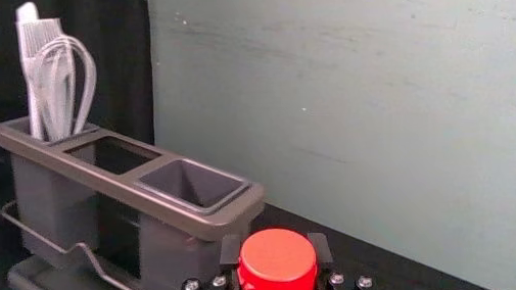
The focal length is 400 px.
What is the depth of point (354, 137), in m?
0.79
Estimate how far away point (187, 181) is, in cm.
30.0
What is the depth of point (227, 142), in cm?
96.0
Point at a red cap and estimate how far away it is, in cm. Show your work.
Location: (278, 272)
Edge pixels: (238, 273), (316, 282)
Span in the image = sqrt((316 - 238)^2 + (282 - 273)^2) = 79 px
True span: about 2.6 cm
Depth = focal length * true span / span in the image = 400 * 2.6 / 79 = 13.2 cm
